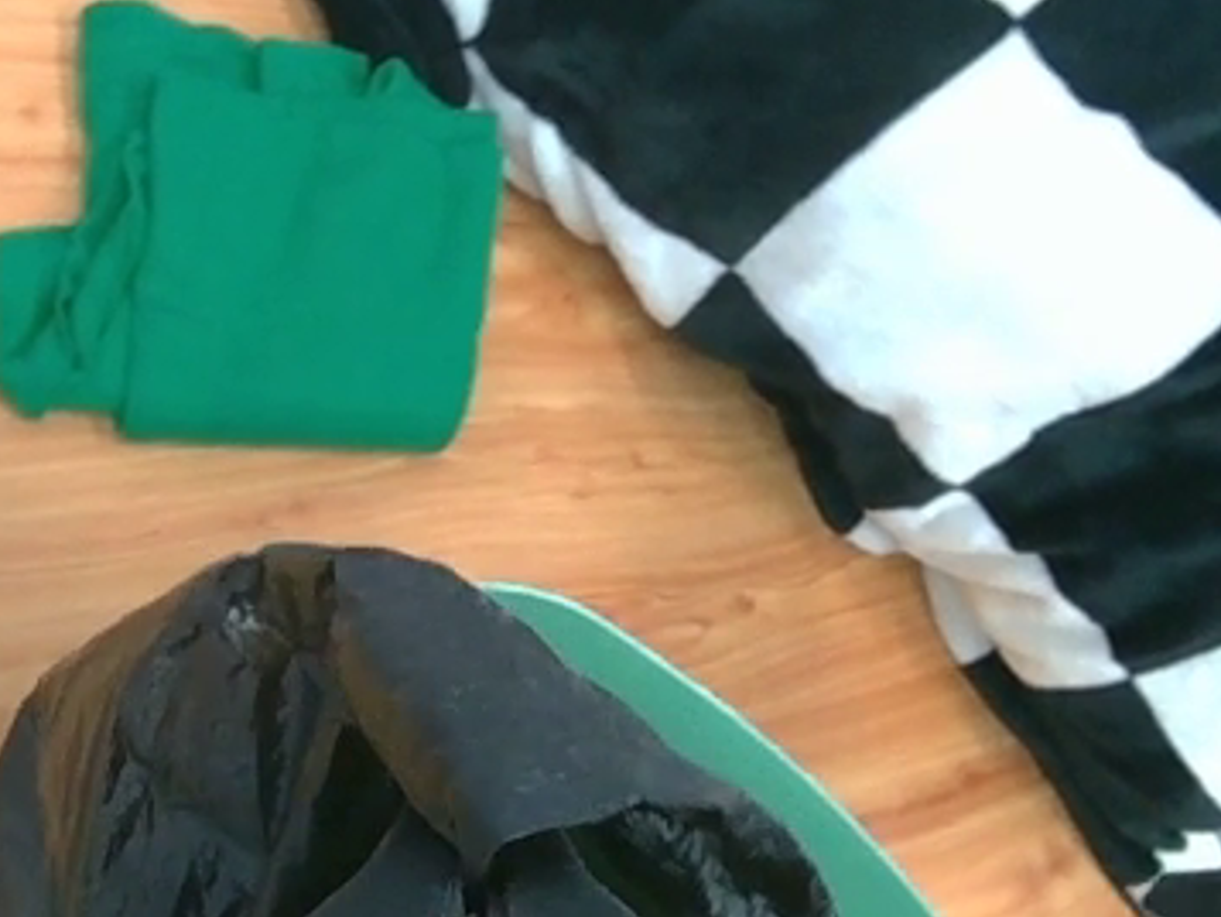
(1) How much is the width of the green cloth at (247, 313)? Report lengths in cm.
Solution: The green cloth at (247, 313) is approximately 15.4 centimetres in width.
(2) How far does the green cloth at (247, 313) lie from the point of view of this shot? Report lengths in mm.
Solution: The distance from the camera to the green cloth at (247, 313) is 537 millimetres.
